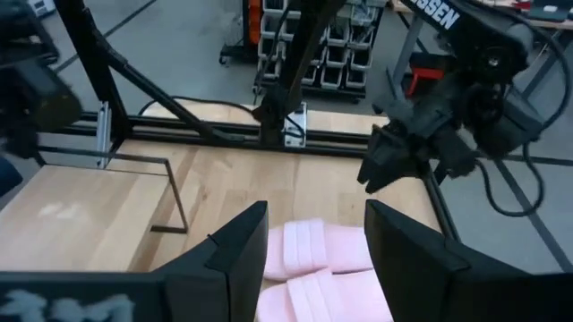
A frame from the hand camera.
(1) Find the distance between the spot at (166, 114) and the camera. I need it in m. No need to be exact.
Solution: 0.78 m
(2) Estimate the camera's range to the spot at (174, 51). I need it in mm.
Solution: 2804 mm
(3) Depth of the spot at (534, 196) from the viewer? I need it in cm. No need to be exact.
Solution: 179 cm
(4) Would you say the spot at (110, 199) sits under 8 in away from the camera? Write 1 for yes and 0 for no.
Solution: 0
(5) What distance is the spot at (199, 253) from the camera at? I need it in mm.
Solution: 65 mm
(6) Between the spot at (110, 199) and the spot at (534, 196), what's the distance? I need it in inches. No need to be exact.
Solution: 90 in
